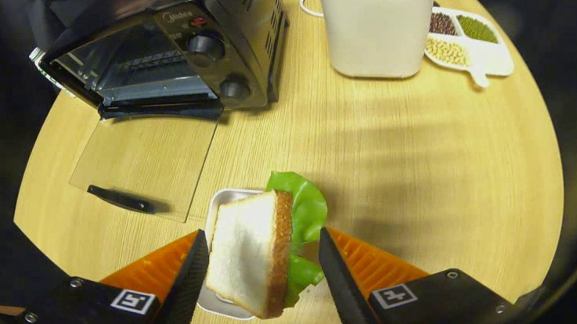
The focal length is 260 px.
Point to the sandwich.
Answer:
(258,250)

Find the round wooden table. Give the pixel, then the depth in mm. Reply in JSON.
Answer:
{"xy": [415, 167], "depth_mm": 255}

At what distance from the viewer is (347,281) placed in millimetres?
97

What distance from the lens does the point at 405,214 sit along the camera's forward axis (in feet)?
0.791

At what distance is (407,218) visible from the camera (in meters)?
0.239

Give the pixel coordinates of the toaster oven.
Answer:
(164,44)

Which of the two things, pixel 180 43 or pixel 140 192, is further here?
pixel 140 192

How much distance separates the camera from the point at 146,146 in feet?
1.121

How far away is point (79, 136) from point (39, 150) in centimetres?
22.4

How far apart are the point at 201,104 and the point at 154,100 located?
8.5 centimetres

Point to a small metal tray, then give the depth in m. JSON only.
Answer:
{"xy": [223, 196], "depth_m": 0.261}

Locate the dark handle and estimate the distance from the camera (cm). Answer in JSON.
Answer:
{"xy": [120, 199], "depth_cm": 27.3}

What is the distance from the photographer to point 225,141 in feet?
1.032

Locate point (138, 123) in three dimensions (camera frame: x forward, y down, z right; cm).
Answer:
(36.3, -6.7, -24.2)

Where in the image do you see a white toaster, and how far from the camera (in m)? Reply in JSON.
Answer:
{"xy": [376, 7], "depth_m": 0.193}

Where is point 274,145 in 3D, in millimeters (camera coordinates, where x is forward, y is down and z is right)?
(299, -21, -16)

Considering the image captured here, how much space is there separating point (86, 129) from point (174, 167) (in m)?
0.279

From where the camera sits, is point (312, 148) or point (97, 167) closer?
point (312, 148)

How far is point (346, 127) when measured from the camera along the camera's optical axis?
289 mm

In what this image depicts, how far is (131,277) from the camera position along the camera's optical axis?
0.087 m

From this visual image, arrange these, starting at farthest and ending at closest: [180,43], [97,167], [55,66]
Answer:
1. [97,167]
2. [55,66]
3. [180,43]

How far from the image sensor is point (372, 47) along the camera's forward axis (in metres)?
0.250

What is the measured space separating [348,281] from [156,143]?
33.6 cm
